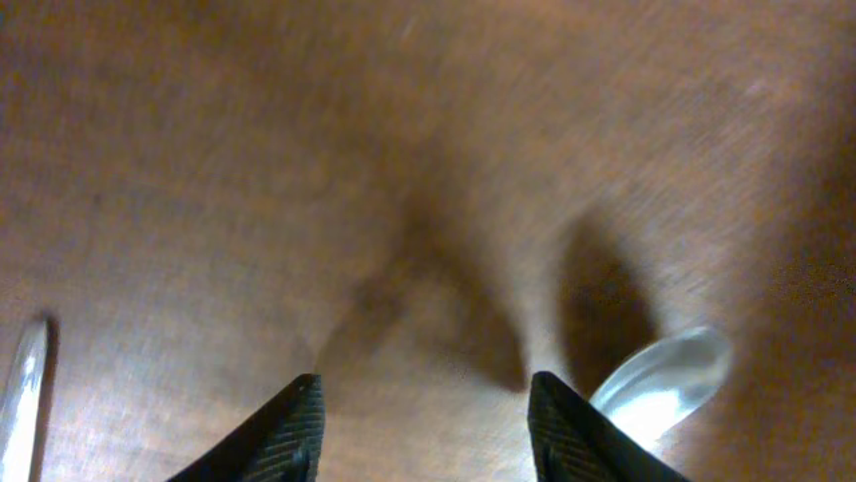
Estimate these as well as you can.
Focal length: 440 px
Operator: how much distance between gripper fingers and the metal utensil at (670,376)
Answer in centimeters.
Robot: 5.8 cm.
